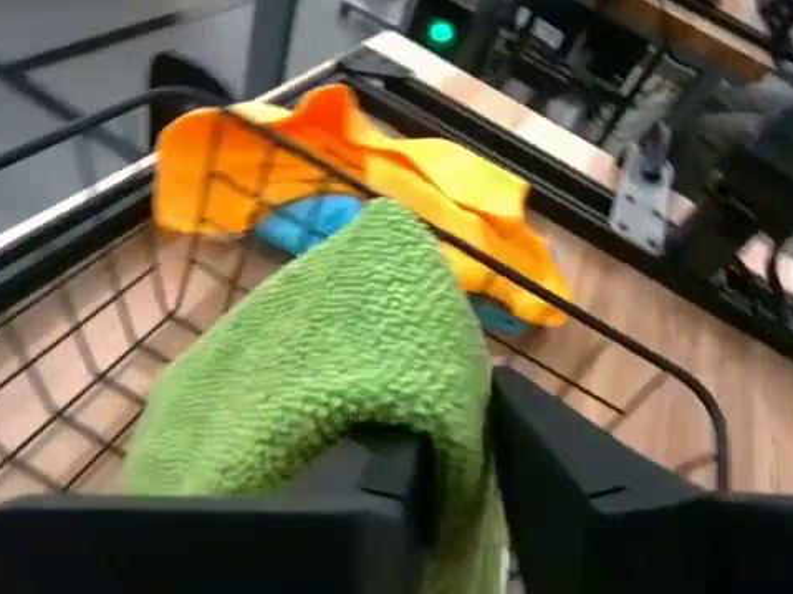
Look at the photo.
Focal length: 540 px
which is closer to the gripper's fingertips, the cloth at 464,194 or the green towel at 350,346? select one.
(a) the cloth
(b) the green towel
(b) the green towel
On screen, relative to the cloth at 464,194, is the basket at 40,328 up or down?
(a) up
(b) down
(b) down
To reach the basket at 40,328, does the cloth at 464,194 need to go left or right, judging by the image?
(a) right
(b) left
(b) left
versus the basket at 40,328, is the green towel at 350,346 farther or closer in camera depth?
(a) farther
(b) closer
(b) closer
